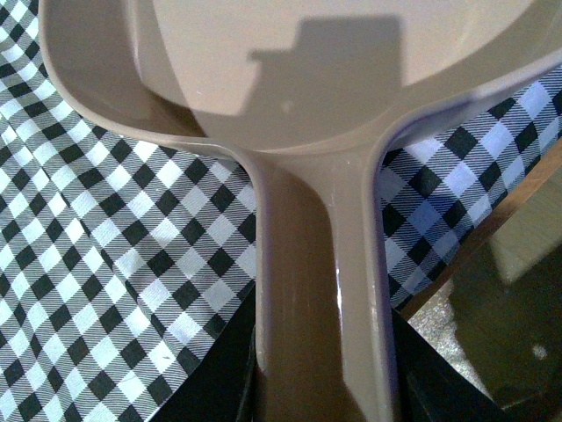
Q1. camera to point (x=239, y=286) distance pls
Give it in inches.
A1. 5.9

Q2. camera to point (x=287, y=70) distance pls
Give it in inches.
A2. 6.4

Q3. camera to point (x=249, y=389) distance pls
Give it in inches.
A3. 2.7

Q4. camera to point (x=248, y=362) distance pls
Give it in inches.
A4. 2.8

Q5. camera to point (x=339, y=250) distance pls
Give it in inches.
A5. 3.4

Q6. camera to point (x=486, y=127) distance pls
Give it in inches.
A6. 5.4

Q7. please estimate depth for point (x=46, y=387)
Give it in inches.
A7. 6.7

